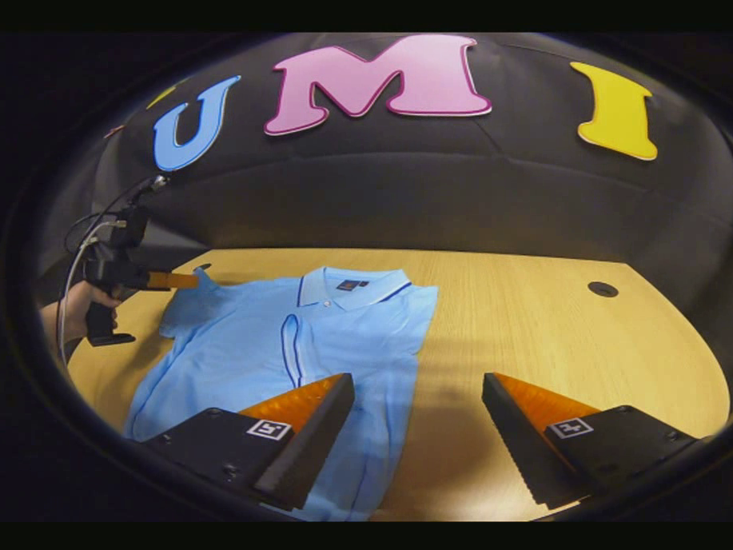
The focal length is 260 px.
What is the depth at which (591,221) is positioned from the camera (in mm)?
345

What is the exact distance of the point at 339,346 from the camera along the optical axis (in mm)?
283

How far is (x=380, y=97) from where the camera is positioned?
1.053 feet

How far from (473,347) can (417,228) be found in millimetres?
303

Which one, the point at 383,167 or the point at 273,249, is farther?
the point at 273,249

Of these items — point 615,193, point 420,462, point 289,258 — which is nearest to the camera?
point 420,462

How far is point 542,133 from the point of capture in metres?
0.281

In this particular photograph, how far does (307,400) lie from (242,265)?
55.5cm

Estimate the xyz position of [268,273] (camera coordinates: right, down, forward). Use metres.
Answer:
(-0.210, -0.003, 0.521)

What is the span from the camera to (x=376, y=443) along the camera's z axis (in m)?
0.162

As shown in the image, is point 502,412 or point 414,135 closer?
point 502,412

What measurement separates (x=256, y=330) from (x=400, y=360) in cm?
20.6

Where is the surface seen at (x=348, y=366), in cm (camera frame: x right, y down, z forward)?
(-2.2, 10.7, 25.2)

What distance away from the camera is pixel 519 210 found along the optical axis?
39.1 centimetres

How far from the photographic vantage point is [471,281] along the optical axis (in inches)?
15.56

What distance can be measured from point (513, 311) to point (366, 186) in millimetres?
350

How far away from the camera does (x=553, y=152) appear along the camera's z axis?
294 mm

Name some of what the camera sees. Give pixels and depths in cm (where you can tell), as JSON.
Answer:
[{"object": "sleeve", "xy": [195, 301]}, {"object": "polo shirt", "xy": [287, 352], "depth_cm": 27.7}]
